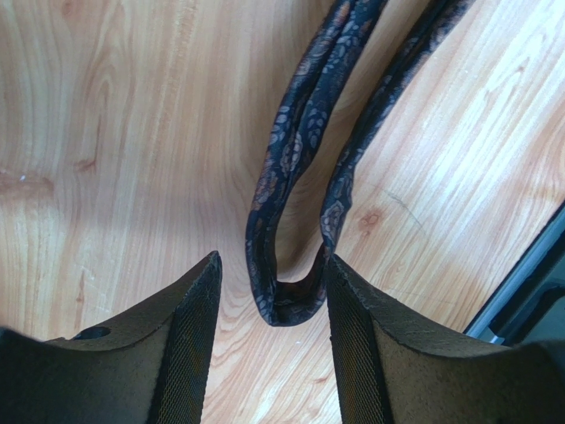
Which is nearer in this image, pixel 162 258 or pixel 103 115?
pixel 103 115

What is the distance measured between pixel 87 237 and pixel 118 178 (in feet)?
0.116

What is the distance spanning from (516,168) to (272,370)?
0.193 meters

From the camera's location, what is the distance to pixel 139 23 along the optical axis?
14.1 cm

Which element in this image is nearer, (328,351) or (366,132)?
(366,132)

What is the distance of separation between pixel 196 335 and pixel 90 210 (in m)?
0.102

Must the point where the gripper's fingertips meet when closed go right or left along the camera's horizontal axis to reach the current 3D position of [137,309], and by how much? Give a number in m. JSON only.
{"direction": "left", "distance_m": 0.031}

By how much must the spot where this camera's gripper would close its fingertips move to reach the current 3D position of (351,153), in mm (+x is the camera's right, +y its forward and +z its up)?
(33, 16, 45)

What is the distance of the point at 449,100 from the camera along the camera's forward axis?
0.183 metres

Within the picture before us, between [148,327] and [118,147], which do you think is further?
[118,147]

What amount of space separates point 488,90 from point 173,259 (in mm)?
176

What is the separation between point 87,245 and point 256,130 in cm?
9.8

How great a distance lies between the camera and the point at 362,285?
0.367ft

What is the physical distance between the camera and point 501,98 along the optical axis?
0.618 ft

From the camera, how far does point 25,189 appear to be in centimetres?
16.2

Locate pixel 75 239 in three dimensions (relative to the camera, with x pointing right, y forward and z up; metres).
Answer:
(-0.099, 0.178, -0.013)

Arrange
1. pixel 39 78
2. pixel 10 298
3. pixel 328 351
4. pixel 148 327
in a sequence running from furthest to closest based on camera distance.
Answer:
pixel 328 351
pixel 10 298
pixel 39 78
pixel 148 327

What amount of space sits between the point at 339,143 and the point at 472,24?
76 millimetres

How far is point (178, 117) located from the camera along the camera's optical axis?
0.161 metres

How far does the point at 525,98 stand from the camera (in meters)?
0.191

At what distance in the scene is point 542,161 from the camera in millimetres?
213

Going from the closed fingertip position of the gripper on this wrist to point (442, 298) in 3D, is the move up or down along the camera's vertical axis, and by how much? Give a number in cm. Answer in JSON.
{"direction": "down", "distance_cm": 3.7}

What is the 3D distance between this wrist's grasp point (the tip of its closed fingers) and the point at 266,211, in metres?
0.027

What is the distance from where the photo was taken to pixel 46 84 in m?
0.144

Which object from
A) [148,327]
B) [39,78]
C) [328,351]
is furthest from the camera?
[328,351]

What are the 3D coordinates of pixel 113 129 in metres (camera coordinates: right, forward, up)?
(-0.070, 0.157, 0.034)

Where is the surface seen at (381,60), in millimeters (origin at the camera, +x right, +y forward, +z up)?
(43, 167, 66)
